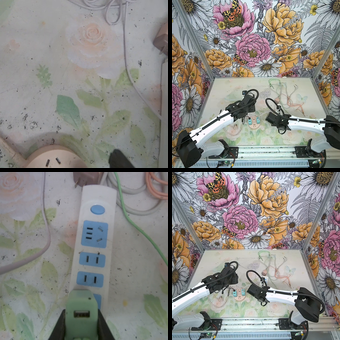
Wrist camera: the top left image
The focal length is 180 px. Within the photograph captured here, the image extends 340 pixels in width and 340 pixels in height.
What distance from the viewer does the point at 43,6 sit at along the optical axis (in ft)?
0.94

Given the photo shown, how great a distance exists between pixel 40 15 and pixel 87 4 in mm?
86

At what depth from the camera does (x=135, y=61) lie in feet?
1.09

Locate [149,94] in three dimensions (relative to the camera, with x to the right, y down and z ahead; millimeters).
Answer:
(108, 14, 334)

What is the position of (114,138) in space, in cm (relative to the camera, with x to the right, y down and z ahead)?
(4.4, 7.7, 30.1)

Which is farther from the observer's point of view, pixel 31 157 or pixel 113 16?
pixel 113 16

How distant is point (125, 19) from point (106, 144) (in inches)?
7.96

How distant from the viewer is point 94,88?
29.9 cm

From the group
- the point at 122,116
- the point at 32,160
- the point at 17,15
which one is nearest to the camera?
the point at 32,160

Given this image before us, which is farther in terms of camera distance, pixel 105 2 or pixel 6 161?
pixel 105 2

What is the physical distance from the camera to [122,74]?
0.32m

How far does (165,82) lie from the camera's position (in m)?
0.33

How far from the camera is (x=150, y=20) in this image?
35.7 centimetres

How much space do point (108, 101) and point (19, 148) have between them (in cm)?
14.9

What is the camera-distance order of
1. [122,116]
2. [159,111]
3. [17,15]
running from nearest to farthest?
[17,15] → [122,116] → [159,111]

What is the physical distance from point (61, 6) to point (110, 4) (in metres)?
0.09

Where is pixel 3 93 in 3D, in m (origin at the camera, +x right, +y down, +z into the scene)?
(-0.119, 0.012, 0.250)

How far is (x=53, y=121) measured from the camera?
271mm

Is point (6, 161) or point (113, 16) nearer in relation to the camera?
point (6, 161)

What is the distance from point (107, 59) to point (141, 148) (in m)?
0.14

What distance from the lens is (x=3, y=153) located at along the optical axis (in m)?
0.24

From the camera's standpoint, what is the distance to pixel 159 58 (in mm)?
352

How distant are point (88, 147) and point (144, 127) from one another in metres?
0.10
